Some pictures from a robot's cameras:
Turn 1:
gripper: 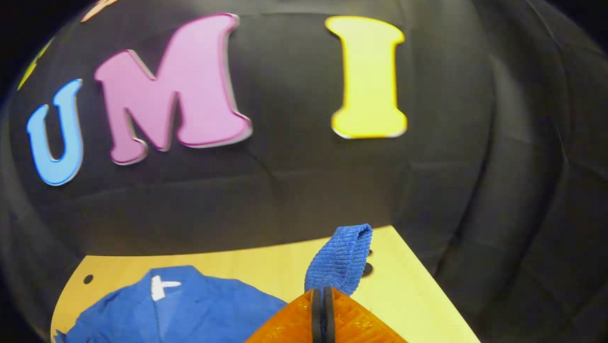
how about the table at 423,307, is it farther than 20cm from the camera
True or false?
True.

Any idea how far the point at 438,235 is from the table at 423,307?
~38.6cm.

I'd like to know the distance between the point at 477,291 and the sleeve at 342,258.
~78.2cm.

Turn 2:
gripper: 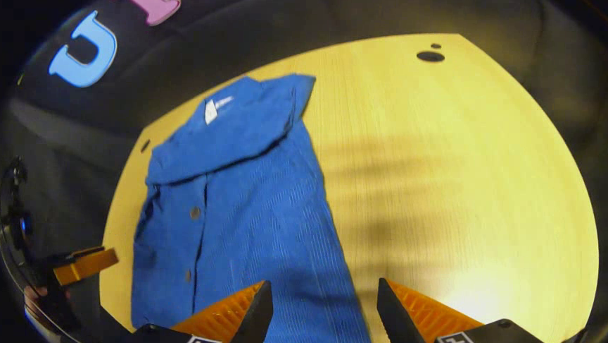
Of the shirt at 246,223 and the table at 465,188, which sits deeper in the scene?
The shirt.

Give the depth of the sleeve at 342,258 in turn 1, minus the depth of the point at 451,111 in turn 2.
-11.6cm.

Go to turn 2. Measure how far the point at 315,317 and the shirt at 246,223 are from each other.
~15.4cm.

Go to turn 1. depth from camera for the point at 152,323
~29.3cm.

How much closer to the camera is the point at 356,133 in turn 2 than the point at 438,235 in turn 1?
32.2cm.

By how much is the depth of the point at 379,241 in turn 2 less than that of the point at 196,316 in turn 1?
11.8cm.

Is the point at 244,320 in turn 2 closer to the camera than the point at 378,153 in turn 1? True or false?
True.

